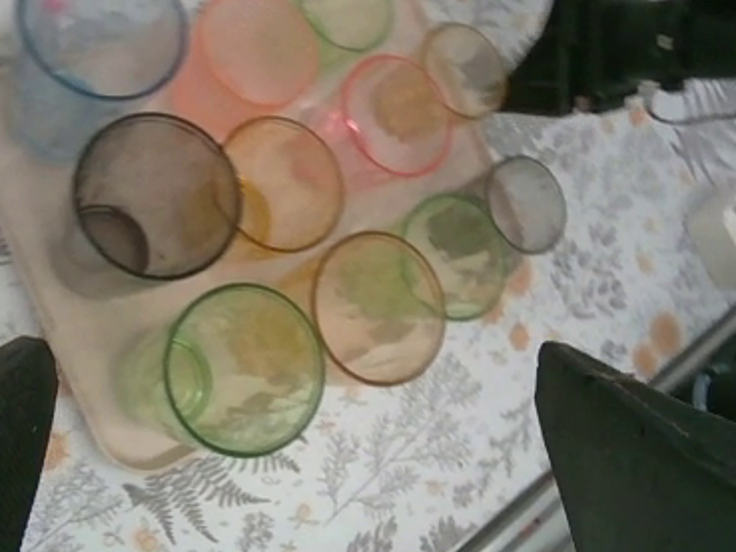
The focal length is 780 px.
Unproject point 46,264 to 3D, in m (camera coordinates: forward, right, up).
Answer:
(0.460, -0.197, 0.007)

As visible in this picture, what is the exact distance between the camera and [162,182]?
42.9 centimetres

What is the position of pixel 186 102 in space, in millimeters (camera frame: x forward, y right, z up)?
(497, -118, 113)

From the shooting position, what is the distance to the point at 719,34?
1.678 ft

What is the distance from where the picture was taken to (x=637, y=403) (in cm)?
11.1

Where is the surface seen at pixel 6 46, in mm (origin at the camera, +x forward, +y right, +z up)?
(474, -231, 147)

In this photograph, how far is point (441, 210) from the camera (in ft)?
1.81

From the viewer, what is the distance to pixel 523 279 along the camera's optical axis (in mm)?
666

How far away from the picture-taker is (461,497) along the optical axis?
594 millimetres

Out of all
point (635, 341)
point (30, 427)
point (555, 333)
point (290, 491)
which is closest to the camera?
point (30, 427)

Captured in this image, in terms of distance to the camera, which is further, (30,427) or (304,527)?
(304,527)

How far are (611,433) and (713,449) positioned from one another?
2.3 cm

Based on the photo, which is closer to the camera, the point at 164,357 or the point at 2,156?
the point at 164,357

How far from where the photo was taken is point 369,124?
57.2 cm

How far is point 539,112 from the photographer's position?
2.002ft

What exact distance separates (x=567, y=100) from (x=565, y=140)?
0.14m

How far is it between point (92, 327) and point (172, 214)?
94mm

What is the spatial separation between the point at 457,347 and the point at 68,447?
0.30 meters

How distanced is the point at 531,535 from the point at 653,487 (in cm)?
55.2

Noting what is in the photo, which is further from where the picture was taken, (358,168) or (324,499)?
(358,168)

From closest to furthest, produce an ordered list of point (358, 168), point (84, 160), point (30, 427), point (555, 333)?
1. point (30, 427)
2. point (84, 160)
3. point (358, 168)
4. point (555, 333)

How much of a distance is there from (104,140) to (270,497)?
0.27m

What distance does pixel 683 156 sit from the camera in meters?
0.81
